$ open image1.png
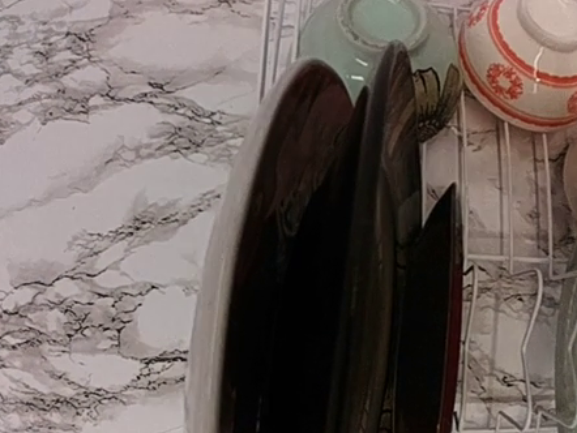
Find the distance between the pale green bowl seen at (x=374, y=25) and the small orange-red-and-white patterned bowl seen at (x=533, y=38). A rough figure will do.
The straight-line distance between the pale green bowl seen at (x=374, y=25) and the small orange-red-and-white patterned bowl seen at (x=533, y=38) is 0.10 m.
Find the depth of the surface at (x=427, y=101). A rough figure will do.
The surface at (x=427, y=101) has a depth from the camera of 0.25 m.
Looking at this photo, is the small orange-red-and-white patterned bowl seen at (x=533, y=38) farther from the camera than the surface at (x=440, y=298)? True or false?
True
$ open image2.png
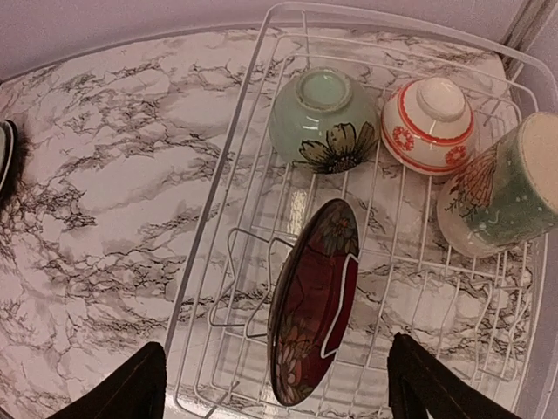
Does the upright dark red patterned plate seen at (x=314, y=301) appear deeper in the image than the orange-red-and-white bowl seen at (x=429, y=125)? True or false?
False
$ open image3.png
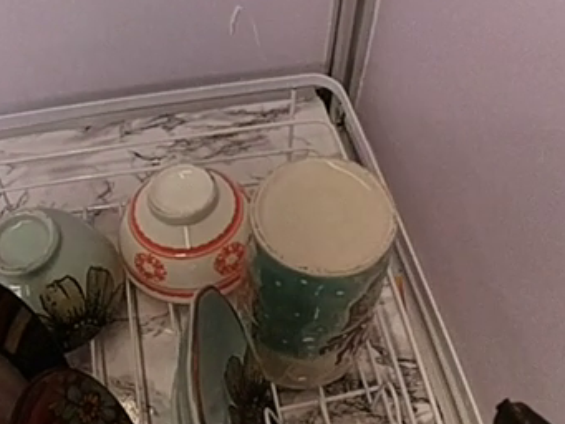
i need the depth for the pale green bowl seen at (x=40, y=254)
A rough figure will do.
In this image, the depth of the pale green bowl seen at (x=40, y=254) is roughly 0.35 m.
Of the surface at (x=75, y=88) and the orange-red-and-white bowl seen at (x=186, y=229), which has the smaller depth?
For the surface at (x=75, y=88) versus the orange-red-and-white bowl seen at (x=186, y=229), closer to the camera is the orange-red-and-white bowl seen at (x=186, y=229).
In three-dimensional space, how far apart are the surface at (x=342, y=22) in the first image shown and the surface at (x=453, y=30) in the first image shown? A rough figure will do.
The distance from the surface at (x=342, y=22) in the first image shown to the surface at (x=453, y=30) in the first image shown is 0.14 m.
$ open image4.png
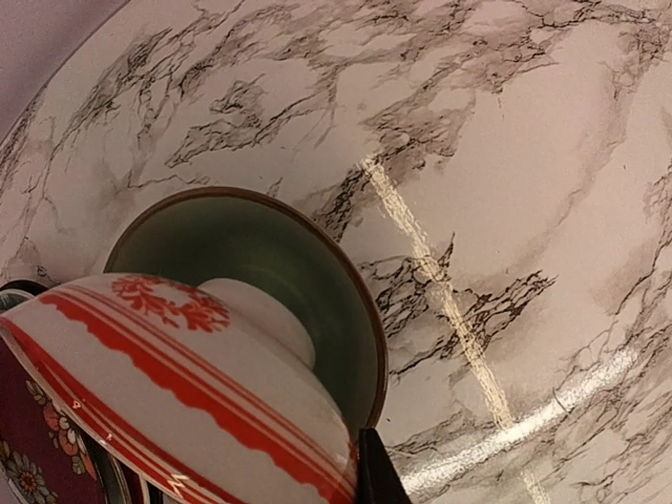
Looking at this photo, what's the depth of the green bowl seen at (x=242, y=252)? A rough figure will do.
From the viewpoint of this photo, the green bowl seen at (x=242, y=252) is 0.12 m away.
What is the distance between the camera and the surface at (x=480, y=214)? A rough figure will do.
The image puts the surface at (x=480, y=214) at a depth of 0.16 m.
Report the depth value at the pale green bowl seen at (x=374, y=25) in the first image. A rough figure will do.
The pale green bowl seen at (x=374, y=25) in the first image sits 0.23 m from the camera.
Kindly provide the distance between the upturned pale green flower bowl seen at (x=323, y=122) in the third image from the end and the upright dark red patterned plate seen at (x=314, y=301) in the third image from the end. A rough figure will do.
The upturned pale green flower bowl seen at (x=323, y=122) in the third image from the end and the upright dark red patterned plate seen at (x=314, y=301) in the third image from the end sit about 0.15 m from each other.
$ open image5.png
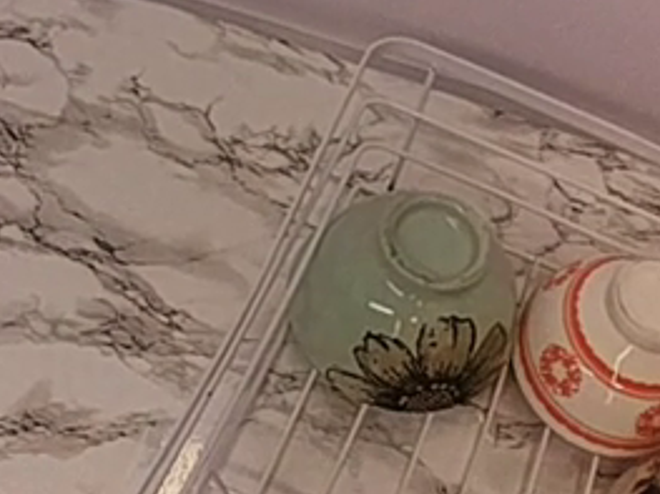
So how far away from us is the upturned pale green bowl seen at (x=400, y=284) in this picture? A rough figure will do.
The upturned pale green bowl seen at (x=400, y=284) sits 0.38 m from the camera.
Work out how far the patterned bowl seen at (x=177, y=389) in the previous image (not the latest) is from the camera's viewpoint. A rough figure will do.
The distance from the camera to the patterned bowl seen at (x=177, y=389) in the previous image (not the latest) is 0.05 m.
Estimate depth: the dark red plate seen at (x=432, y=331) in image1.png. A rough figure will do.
The depth of the dark red plate seen at (x=432, y=331) in image1.png is 0.14 m.
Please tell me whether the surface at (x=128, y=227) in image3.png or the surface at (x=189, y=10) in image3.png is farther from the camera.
Between the surface at (x=128, y=227) in image3.png and the surface at (x=189, y=10) in image3.png, the one lying at greater depth is the surface at (x=189, y=10) in image3.png.
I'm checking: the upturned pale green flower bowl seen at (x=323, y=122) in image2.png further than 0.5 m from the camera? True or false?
False
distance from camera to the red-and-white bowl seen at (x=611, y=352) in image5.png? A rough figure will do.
The estimated depth of the red-and-white bowl seen at (x=611, y=352) in image5.png from the camera is 0.40 m.
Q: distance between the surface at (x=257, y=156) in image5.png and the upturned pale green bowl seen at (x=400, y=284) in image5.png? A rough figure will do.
Taking depth into account, the surface at (x=257, y=156) in image5.png and the upturned pale green bowl seen at (x=400, y=284) in image5.png are 0.16 m apart.
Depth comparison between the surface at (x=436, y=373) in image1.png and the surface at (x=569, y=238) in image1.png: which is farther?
Between the surface at (x=436, y=373) in image1.png and the surface at (x=569, y=238) in image1.png, the more distant from the lens is the surface at (x=569, y=238) in image1.png.
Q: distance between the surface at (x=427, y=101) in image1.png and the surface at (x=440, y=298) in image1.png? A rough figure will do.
Between the surface at (x=427, y=101) in image1.png and the surface at (x=440, y=298) in image1.png, the distance is 0.14 m.
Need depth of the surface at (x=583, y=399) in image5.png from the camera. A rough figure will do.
The camera sees the surface at (x=583, y=399) in image5.png at a depth of 0.40 m.
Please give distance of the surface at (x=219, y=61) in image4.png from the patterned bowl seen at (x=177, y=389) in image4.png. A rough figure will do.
Straight-line distance, the surface at (x=219, y=61) in image4.png to the patterned bowl seen at (x=177, y=389) in image4.png: 0.20 m.
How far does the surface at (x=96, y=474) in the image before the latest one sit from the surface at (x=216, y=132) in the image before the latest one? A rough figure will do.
The segment joining the surface at (x=216, y=132) in the image before the latest one and the surface at (x=96, y=474) in the image before the latest one has a length of 0.22 m.
